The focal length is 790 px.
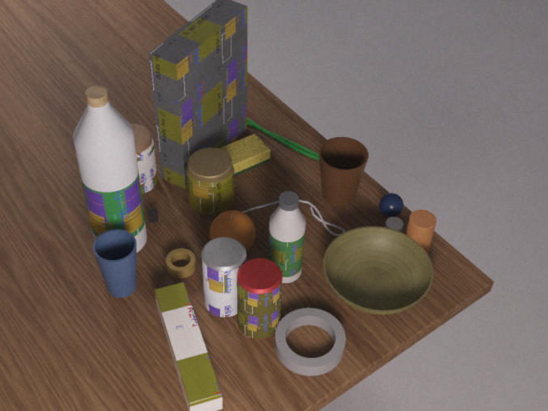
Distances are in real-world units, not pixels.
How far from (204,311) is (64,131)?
513 mm

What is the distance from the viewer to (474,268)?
1321mm

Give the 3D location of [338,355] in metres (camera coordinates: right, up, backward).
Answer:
(0.096, -0.221, -1.168)

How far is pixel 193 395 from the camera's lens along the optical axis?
1097 mm

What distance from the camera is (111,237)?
123.0 centimetres

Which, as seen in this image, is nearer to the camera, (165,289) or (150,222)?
(165,289)

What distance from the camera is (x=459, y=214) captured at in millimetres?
2642

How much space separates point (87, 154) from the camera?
1153 millimetres

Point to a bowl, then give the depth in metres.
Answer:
(377, 270), 1.308 metres

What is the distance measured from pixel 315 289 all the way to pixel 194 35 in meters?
0.457

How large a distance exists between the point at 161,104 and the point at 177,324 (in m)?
0.373

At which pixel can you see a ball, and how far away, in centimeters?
(391, 205), 136.7 centimeters

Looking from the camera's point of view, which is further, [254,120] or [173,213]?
[254,120]

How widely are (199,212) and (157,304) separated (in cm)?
21.6

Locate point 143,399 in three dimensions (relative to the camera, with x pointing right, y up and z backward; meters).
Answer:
(-0.186, -0.278, -1.136)

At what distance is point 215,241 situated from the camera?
1.185 meters

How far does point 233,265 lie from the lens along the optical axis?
1155mm

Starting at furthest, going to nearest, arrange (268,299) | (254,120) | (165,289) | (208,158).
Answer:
(254,120) > (208,158) > (165,289) > (268,299)

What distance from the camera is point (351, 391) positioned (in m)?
2.168

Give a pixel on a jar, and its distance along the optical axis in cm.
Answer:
(210, 181), 132.7 cm
